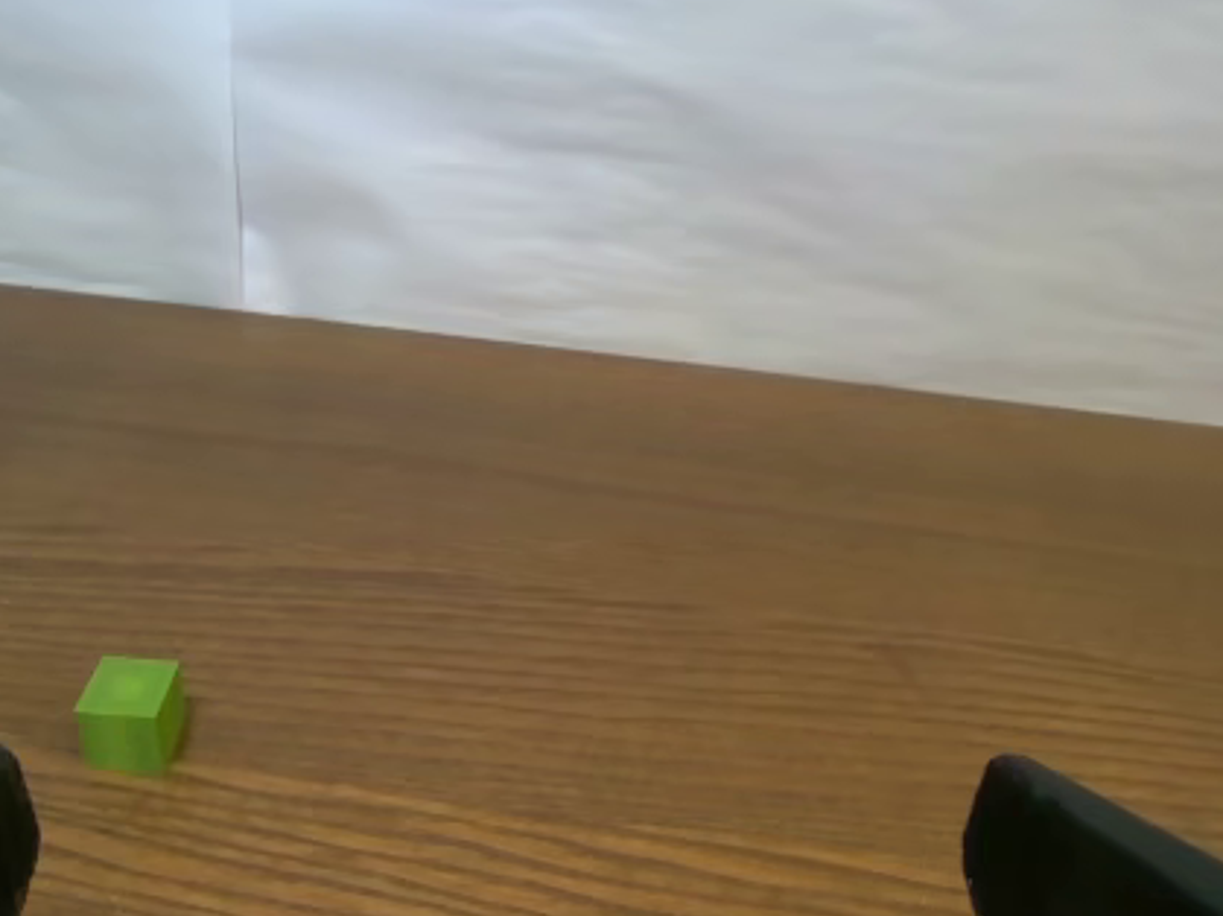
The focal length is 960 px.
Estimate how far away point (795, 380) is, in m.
0.622
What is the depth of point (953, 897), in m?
0.299
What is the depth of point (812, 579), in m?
0.439
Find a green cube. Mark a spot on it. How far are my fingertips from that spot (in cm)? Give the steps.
Where the fingertips would meet: pixel (497, 805), depth ≈ 9.9 cm
Green cube: pixel (132, 704), depth ≈ 30.9 cm
Ahead = object depth - fingertip depth = 30.9 - 9.9 = 21.0 cm
Right of the fingertips ≈ -11.8 cm
Down from the fingertips ≈ 3.2 cm
Straight-line distance = √(ahead² + right² + down²) = √(21.0² + (-11.8)² + 3.2²) = 24.3 cm
